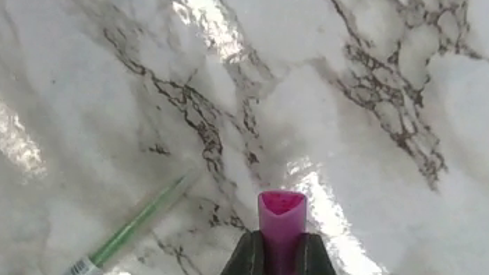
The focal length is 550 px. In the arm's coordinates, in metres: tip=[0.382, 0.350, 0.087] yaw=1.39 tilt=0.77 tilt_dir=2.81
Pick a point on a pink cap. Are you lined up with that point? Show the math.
Pink cap: pixel (282, 211)
Where the gripper would land if it went straight down: (264, 203)
Error right in the image ~ -0.001 m
Error up in the image ~ 0.011 m
Image right, in the arm's axes = (cos(yaw), sin(yaw)) = (cos(1.39), sin(1.39)) = (0.180, 0.984)
Image up, in the arm's axes = (-sin(yaw), cos(yaw)) = (-0.984, 0.180)
Move = error right * image right + error up * image up = -0.001 * (0.180, 0.984) + 0.011 * (-0.984, 0.180) = (-0.011, 0.001) m
New position = tip + move = (0.382, 0.350) + (-0.011, 0.001) = (0.371, 0.351) m
Distance to move = sqrt((-0.011)**2 + 0.001**2) = 0.011 m
Lined up (within 0.02 m)? 0.011 < 0.02, so yes
